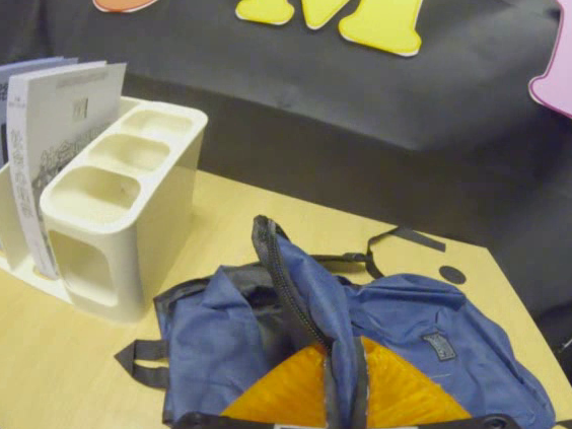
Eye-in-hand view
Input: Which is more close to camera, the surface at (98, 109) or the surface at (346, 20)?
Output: The surface at (98, 109), it seems.
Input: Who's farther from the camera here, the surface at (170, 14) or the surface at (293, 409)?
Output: The surface at (170, 14) is the more distant one.
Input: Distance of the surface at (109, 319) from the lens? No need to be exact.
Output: 325 millimeters from the camera.
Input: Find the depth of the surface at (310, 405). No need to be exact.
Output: Close to 87 millimeters.
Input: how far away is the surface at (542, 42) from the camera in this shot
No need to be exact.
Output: About 393 millimeters from the camera.
